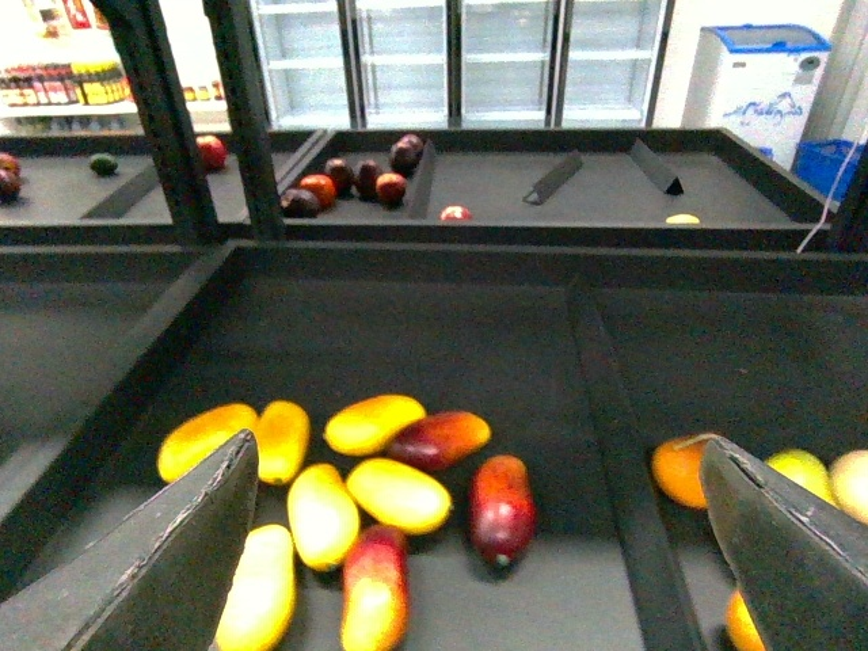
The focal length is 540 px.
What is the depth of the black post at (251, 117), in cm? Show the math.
Actual span ≈ 5.8 cm
Opposite edges: (231, 122), (266, 114)
Span in the image = √((266 − 231)² + (122 − 114)²) = 36 px
Depth = focal length × actual span / span in the image = 540 × 5.8 / 36 = 87.0 cm
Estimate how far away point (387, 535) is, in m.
0.492
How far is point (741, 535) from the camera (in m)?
0.088
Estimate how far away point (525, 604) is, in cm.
47.5
